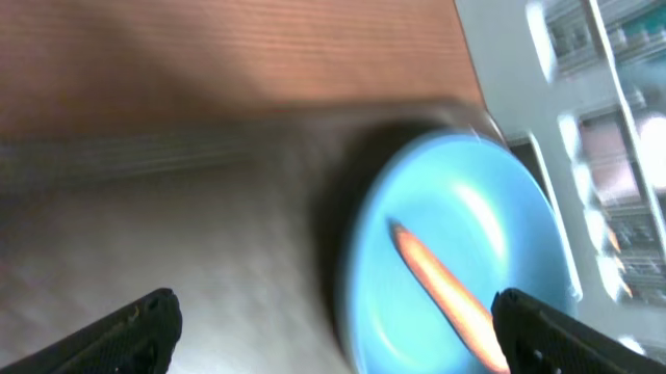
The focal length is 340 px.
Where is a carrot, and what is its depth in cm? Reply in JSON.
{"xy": [470, 318], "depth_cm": 23.4}
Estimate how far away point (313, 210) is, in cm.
21.7
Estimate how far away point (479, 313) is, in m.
0.236
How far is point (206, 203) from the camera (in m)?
0.186
